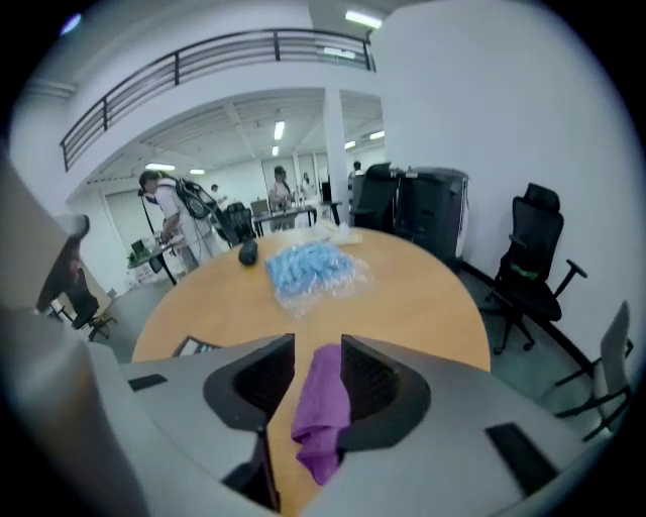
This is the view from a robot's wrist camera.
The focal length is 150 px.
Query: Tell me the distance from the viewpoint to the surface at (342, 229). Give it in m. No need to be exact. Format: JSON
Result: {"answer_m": 0.63}
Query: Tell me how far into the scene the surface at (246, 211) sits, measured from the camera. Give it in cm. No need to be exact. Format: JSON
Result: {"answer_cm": 259}
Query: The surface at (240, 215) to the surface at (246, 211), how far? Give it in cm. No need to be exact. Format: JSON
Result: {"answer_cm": 13}
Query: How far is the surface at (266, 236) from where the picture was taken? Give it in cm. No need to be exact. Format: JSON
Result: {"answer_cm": 81}
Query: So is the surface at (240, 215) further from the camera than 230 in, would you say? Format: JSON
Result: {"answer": false}
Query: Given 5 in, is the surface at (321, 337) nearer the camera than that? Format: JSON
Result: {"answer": false}
